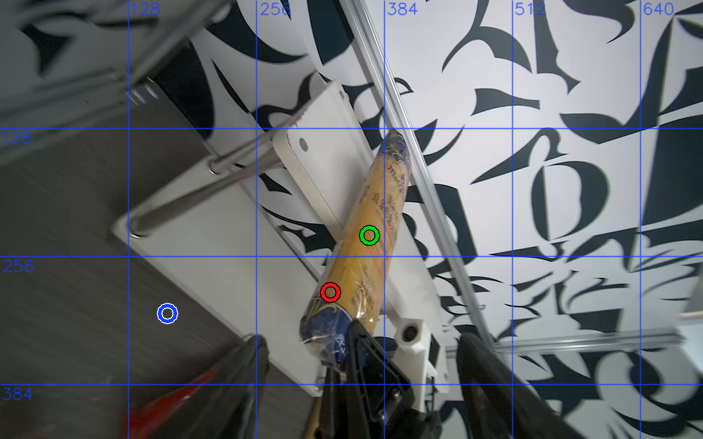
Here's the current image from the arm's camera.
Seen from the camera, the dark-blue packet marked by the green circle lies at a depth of 23.6 cm.
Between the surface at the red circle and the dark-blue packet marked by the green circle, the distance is 6.7 cm.
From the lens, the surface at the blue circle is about 39.0 cm away.
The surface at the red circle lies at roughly 19.1 cm from the camera.
